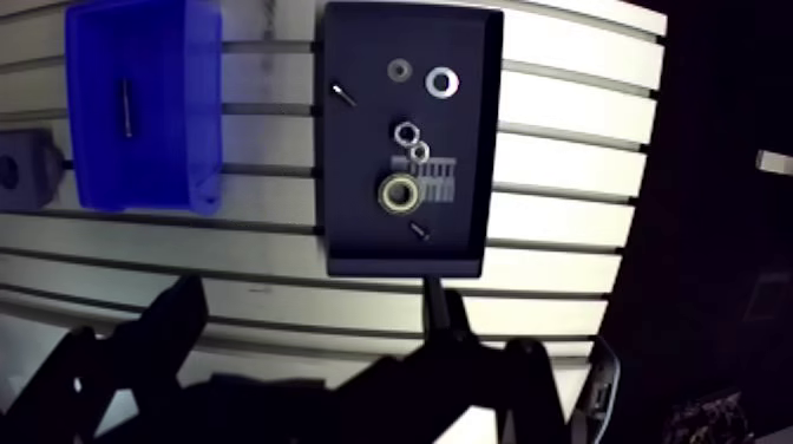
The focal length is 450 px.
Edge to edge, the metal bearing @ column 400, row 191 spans 3 cm.
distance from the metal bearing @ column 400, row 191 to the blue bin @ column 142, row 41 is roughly 25 cm
